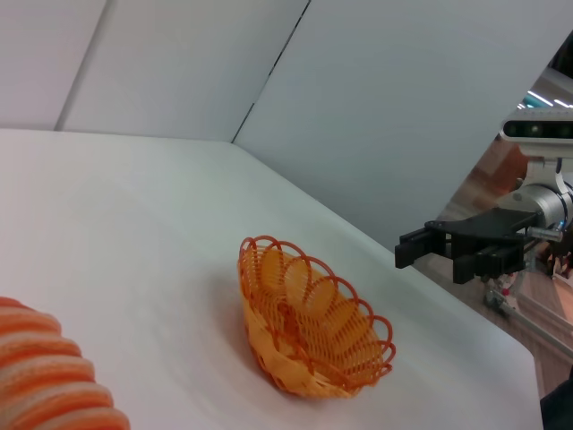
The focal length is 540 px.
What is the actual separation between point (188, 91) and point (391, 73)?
33.1 cm

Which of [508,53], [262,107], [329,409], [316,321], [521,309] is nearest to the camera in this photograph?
[329,409]

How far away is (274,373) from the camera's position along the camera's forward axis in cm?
39.0

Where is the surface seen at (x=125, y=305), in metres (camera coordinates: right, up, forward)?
(-0.111, -0.063, 0.393)

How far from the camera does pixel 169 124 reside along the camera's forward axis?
29.94 inches

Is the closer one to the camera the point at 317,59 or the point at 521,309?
the point at 317,59

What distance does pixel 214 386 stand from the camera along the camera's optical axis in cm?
36.7

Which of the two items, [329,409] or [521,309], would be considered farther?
[521,309]

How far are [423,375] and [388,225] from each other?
0.41m

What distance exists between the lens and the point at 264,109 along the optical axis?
3.086 ft

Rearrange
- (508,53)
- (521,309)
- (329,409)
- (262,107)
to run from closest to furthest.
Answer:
1. (329,409)
2. (508,53)
3. (262,107)
4. (521,309)

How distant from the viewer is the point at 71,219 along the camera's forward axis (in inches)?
17.89

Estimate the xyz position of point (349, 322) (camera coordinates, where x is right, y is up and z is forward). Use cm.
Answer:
(5.9, -8.9, 46.6)

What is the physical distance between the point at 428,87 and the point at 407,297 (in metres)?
0.34

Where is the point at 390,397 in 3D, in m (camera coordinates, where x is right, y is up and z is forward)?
(0.096, -0.157, 0.480)

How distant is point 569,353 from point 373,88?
3139 mm

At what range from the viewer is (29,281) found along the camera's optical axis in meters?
0.36

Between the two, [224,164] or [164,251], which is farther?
[224,164]

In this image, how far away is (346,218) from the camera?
0.95 metres

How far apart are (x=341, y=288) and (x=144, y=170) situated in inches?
10.50

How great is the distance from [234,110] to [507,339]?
54.9 cm

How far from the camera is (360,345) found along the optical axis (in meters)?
0.45

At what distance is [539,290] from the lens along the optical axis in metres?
4.18
